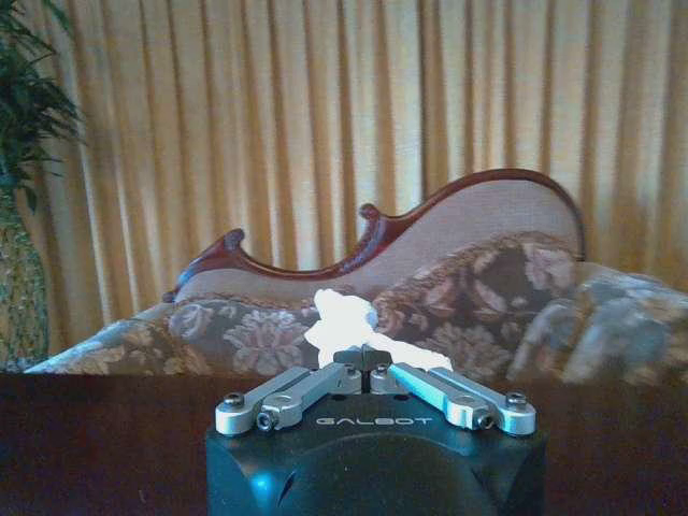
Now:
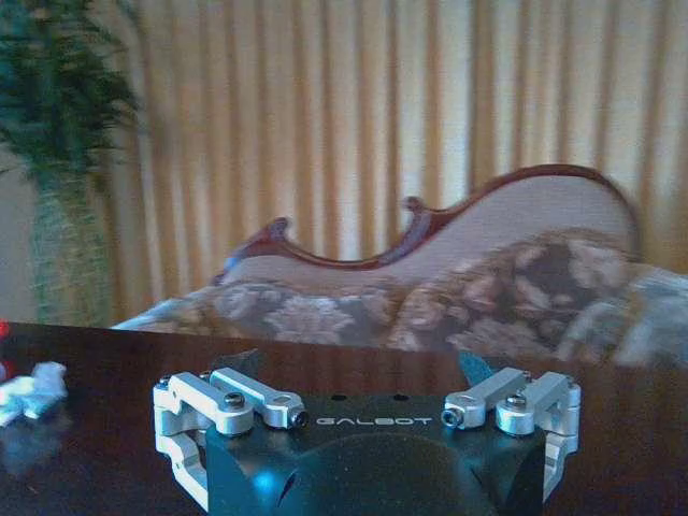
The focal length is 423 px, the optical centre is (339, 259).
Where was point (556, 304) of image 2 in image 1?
[512, 307]
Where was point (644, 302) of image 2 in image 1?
[594, 303]
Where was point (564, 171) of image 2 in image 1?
[514, 175]
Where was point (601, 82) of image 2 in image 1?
[543, 87]
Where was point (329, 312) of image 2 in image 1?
[289, 325]
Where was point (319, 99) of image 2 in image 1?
[270, 105]
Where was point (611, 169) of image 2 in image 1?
[555, 172]
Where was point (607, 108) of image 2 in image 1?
[550, 112]
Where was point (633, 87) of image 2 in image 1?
[572, 93]
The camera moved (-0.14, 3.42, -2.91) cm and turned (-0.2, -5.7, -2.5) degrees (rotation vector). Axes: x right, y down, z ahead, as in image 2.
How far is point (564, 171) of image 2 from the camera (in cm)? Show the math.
Match in image 1: (514, 175)
Lens distortion: small
With the camera's turn undone = (514, 175) rotated by (0.2, 5.7, 2.5) degrees = (570, 178)
Parallax in y = 178 - 171 = 7 px, too small to triangulate
Depth ≈ 154.0 cm
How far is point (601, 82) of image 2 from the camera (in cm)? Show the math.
Match in image 1: (543, 87)
Lens distortion: small
With the camera's turn undone = (543, 87) rotated by (0.2, 5.7, 2.5) degrees = (606, 86)
Parallax in x = 606 - 601 = 5 px, too small to triangulate
Depth ≈ 195.0 cm
